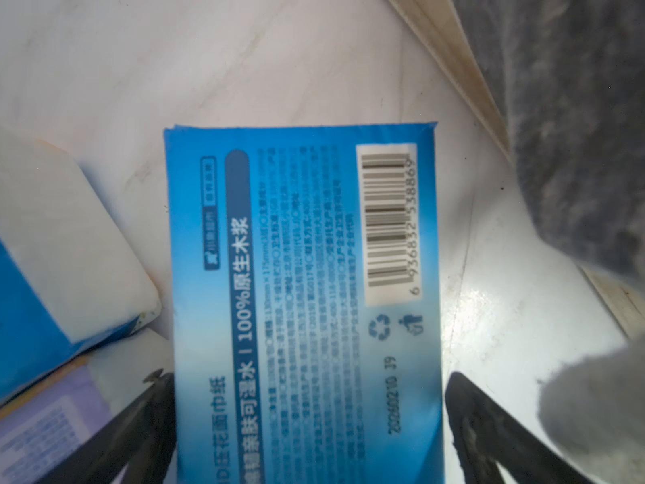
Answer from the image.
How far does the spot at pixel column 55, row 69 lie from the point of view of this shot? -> Roughly 13.8 cm.
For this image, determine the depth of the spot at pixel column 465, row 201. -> About 15.9 cm.
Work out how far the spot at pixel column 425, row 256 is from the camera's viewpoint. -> I'd say 8.6 cm.
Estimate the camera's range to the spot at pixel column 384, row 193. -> About 8.3 cm from the camera.
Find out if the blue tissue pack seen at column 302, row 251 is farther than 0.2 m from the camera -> No.
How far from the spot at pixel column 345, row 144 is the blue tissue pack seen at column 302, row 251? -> Around 3.3 cm, point to point.
